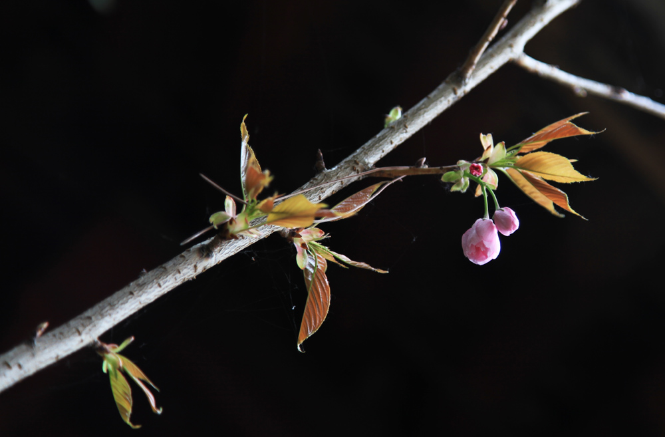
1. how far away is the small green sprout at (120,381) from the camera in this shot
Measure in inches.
7.0 inches
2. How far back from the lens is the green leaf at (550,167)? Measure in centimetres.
16.5 centimetres
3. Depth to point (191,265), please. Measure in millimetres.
171 millimetres
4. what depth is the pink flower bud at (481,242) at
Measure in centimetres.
18.2 centimetres
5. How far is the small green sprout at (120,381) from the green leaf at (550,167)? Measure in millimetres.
193 millimetres
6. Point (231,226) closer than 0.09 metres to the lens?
No
